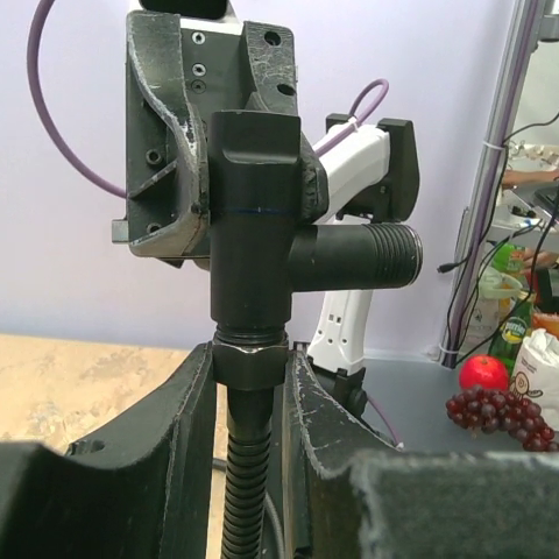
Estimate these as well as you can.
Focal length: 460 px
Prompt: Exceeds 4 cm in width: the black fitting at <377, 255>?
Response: Nope.

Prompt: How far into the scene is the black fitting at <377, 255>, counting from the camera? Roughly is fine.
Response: 0.13 m.

